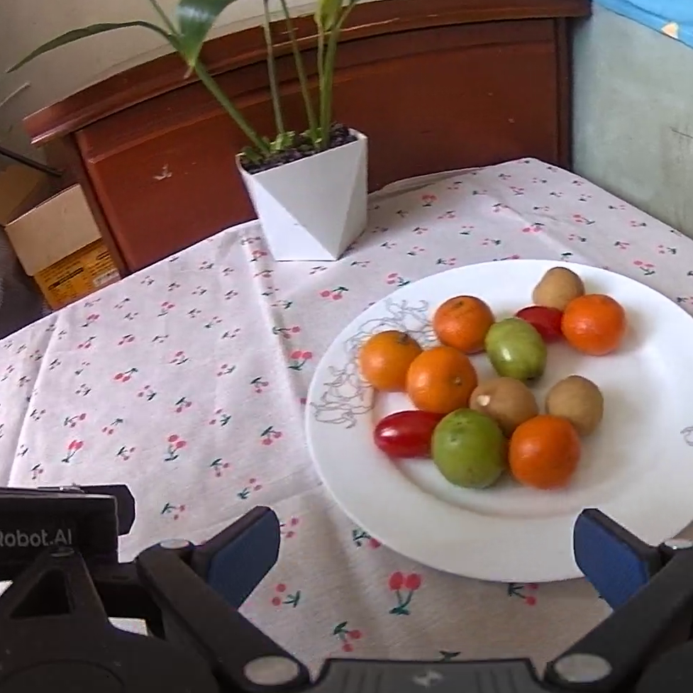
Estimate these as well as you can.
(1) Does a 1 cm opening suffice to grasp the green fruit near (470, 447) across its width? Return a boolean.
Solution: False
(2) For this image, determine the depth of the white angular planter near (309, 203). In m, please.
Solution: ~0.349 m
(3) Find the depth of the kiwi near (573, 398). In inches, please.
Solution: ~8.5 in
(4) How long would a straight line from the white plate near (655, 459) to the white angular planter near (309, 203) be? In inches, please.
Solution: ~11.0 in
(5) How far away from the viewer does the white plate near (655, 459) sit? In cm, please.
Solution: ~20.9 cm
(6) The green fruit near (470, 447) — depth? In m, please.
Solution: ~0.201 m
